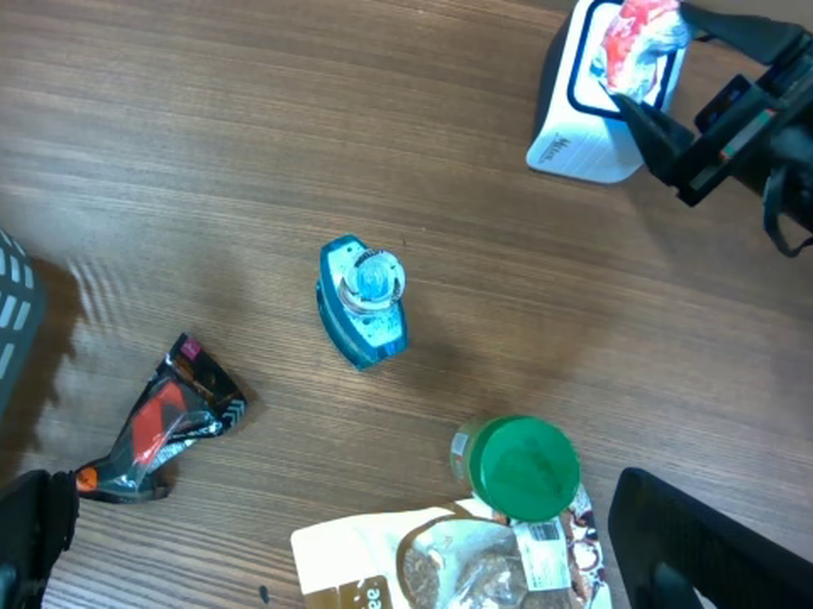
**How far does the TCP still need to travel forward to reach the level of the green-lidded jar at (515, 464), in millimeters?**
199 millimeters more.

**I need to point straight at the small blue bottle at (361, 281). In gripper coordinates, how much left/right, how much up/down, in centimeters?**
Go 1.2 centimeters to the right and 3.6 centimeters down.

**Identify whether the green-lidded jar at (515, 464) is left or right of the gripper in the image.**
Hmm, right.

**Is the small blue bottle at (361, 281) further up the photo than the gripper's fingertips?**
Yes.

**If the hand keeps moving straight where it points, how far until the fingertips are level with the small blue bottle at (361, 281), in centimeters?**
Looks like 17.8 centimeters.

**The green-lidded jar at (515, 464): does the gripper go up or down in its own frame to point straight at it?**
To aim directly at the green-lidded jar at (515, 464), the end effector must shift, in its own frame, down.

